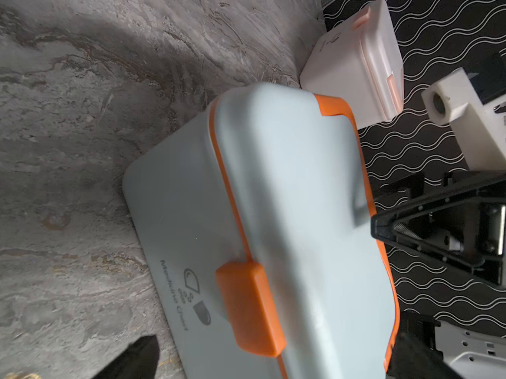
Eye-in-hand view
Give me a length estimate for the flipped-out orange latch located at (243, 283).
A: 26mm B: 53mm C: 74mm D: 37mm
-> B
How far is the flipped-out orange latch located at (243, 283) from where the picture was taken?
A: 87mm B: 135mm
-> B
